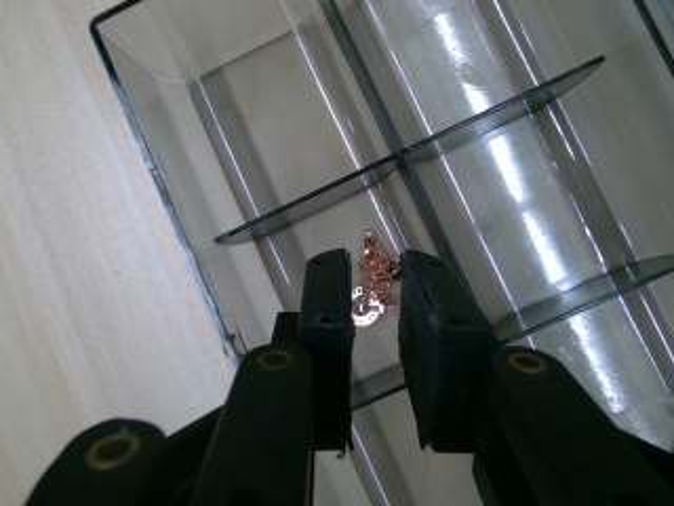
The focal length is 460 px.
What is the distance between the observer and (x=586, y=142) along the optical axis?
14.8 cm

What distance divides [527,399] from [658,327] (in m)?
0.113

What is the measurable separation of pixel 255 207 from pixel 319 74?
0.163 feet

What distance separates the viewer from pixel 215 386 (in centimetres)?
15.7

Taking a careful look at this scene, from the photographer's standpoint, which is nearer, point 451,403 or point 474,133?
point 451,403

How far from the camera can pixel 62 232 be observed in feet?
0.531

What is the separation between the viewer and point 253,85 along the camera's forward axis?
15.6 centimetres

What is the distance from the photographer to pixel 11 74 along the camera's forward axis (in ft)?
0.540

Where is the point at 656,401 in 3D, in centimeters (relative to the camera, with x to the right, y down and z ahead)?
(10.1, 4.7, 14.6)

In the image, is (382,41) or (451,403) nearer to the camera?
(451,403)

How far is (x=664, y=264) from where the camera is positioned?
5.26 inches

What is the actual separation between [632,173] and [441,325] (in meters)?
0.112

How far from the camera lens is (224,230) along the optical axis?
0.157 meters

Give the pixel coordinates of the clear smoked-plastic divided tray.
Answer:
[514, 159]

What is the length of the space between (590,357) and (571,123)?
0.247ft

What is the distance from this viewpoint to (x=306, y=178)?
15.5cm

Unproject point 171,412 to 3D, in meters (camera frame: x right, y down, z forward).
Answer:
(-0.058, 0.056, 0.157)
